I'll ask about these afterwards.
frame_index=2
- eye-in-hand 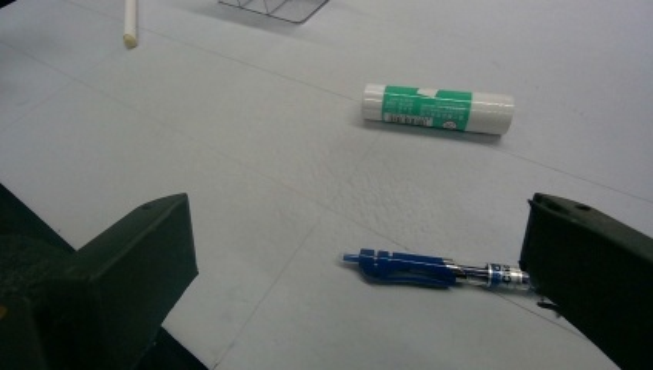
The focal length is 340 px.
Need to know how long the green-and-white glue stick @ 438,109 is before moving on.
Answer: 9.8 centimeters
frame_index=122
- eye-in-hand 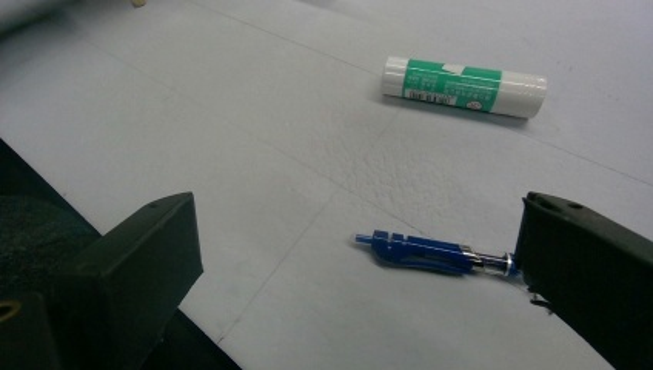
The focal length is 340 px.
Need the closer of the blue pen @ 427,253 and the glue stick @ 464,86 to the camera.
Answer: The blue pen
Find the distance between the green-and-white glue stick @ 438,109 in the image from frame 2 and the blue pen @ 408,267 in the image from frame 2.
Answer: 10.9 centimeters
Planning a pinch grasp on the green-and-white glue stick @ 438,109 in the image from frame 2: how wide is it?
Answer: 2.5 centimeters
